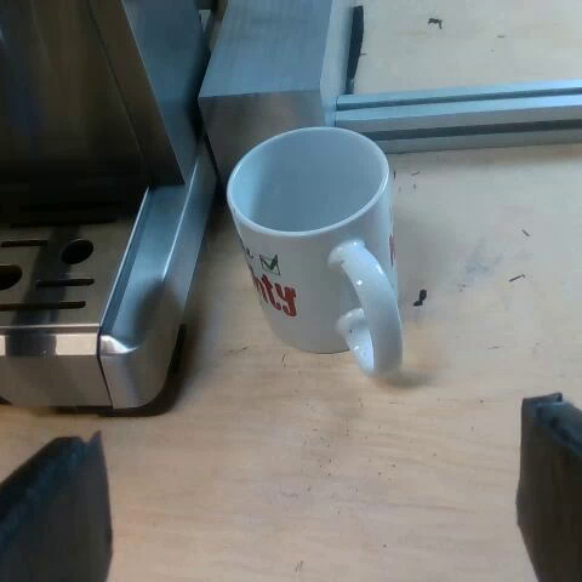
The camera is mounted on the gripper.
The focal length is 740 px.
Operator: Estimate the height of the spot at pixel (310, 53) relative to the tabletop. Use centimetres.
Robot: Its height is 7.8cm.
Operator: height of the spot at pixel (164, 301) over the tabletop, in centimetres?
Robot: It's 4.3cm up.
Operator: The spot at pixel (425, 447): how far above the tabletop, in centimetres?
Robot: Its height is 0.0cm.
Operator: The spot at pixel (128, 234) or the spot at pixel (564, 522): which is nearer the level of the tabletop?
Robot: It's the spot at pixel (128, 234).
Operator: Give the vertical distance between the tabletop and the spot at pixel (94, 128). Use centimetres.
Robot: Its height is 9.2cm.
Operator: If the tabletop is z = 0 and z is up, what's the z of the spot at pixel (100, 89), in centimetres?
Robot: It's 11.6cm up.
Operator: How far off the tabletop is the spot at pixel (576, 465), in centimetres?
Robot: Its height is 24.1cm.
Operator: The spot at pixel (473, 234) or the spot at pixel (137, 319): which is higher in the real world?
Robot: The spot at pixel (137, 319) is higher.
